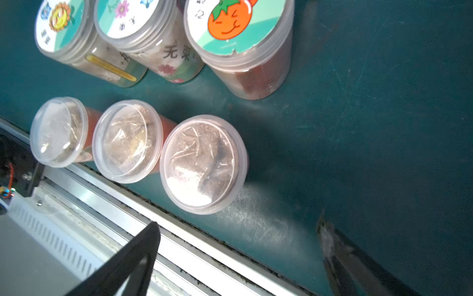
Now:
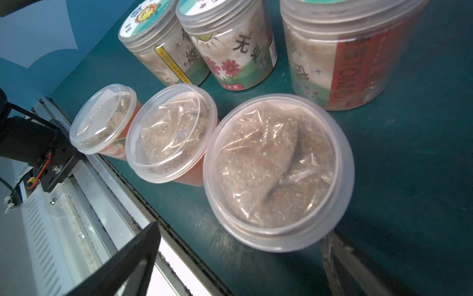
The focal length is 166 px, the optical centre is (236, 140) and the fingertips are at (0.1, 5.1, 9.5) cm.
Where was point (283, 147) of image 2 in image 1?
[208, 156]
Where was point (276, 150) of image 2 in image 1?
[204, 158]
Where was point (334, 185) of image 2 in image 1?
[235, 176]
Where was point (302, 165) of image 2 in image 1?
[220, 165]
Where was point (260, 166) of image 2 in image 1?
[195, 168]
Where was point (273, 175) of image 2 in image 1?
[202, 175]
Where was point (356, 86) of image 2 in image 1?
[260, 88]
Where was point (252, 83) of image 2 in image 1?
[190, 75]
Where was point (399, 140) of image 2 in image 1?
[290, 120]
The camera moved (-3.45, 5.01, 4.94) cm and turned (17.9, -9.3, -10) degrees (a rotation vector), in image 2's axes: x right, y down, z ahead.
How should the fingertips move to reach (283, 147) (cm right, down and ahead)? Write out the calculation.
In image 1: (208, 156)
Lens distortion: small
With the camera's turn undone = (208, 156) rotated by (-17.9, 9.3, 10) degrees = (227, 208)
Disparity in y = 208 - 147 = 61 px
Pixels from centre = 208 - 140 = 68 px
Depth = (focal length * move down - pixels from centre * move ahead) / disparity = (166 * 5.01 - 68 * 4.94) / 61 = (831.66 - 335.92) / 61 = 495.74 / 61 = 8.1 cm
Right of the camera = (x - centre x) * depth / focal length = (283 - 236) * 8.1 / 166 = 2.3 cm
Down from the camera = (y - centre y) * depth / focal length = (147 - 140) * 8.1 / 166 = 0.3 cm
From the fingertips = (right, down, depth) - fingertips = (2.3, 0.3, 8.1) - (0.1, 5.1, 9.5) = (2.2, -4.8, -1.4) cm
Between the fingers? no
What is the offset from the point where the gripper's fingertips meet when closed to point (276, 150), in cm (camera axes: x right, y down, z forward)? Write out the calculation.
In image 1: (204, 158)
Lens distortion: small
With the camera's turn undone = (204, 158) rotated by (-17.9, 9.3, 10) degrees = (222, 209)
Disparity in y = 209 - 150 = 59 px
Pixels from centre = 209 - 140 = 69 px
Depth = (focal length * move down - pixels from centre * move ahead) / disparity = (166 * 5.01 - 69 * 4.94) / 59 = (831.66 - 340.86) / 59 = 490.8 / 59 = 8.3 cm
Right of the camera = (x - centre x) * depth / focal length = (276 - 236) * 8.3 / 166 = 2.0 cm
Down from the camera = (y - centre y) * depth / focal length = (150 - 140) * 8.3 / 166 = 0.5 cm
From the fingertips = (right, down, depth) - fingertips = (2.0, 0.5, 8.3) - (0.1, 5.1, 9.5) = (1.9, -4.6, -1.2) cm
Between the fingers? no
